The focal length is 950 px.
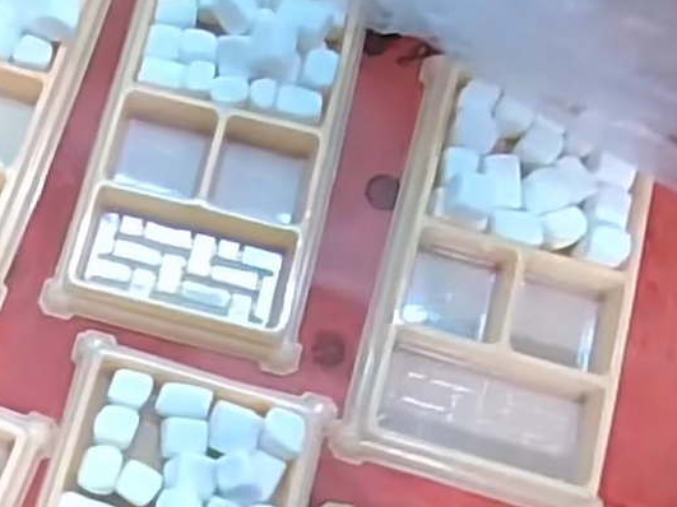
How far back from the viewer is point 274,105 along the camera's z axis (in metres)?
0.309

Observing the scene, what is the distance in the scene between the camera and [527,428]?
30.8 centimetres

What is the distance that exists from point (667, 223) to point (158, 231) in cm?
16.3

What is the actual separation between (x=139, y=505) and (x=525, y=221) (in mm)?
149

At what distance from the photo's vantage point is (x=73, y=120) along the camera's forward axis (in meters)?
0.304

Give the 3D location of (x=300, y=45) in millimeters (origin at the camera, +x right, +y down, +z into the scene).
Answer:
(-14, -66, 312)

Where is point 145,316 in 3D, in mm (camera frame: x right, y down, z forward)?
(-59, 19, 284)

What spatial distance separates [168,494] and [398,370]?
8.2 cm

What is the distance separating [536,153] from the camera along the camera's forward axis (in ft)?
1.059

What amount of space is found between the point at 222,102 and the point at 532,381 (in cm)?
12.8

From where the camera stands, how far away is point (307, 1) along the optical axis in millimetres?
323

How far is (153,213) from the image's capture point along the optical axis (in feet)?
0.968

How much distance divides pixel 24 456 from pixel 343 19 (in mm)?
174

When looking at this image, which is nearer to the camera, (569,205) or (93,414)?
(93,414)

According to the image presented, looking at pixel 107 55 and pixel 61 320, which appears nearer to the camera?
pixel 61 320

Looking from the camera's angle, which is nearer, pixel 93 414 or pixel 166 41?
pixel 93 414

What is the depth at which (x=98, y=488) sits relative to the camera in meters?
0.259

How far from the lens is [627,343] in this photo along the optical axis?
0.321 metres

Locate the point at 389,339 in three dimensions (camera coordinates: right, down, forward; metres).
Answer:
(0.014, 0.026, 0.294)

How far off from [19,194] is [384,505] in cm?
14.6

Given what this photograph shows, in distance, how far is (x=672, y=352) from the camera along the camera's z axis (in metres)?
0.321
